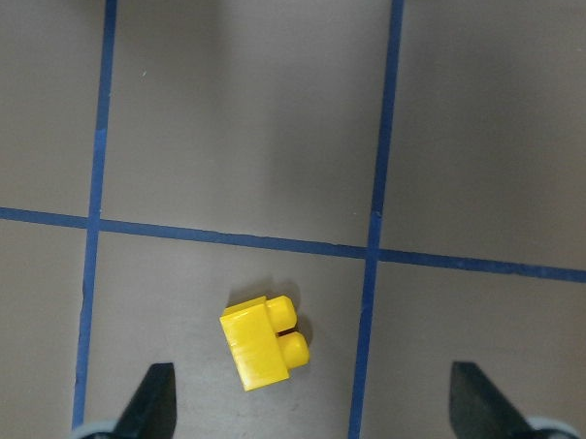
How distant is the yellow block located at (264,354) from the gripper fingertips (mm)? 202 millimeters
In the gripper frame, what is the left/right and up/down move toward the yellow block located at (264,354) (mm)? left 27 millimeters and down 78 millimeters
